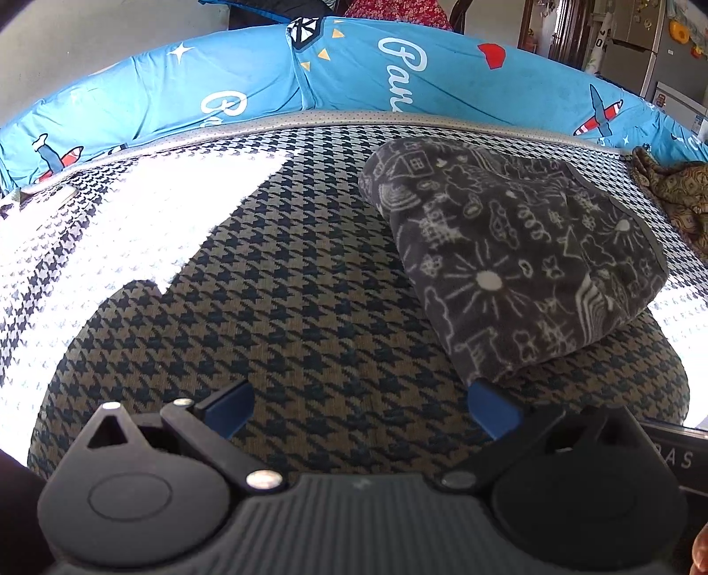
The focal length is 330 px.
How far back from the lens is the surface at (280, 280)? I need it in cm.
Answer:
approximately 26.0 centimetres
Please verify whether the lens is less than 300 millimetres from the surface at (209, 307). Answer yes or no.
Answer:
yes
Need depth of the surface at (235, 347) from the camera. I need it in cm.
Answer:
approximately 21.7 centimetres
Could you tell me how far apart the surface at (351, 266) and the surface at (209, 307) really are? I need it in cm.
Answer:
approximately 12.0 centimetres
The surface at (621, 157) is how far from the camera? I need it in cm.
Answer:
approximately 52.7 centimetres
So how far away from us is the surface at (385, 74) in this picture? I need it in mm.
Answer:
approximately 434 millimetres
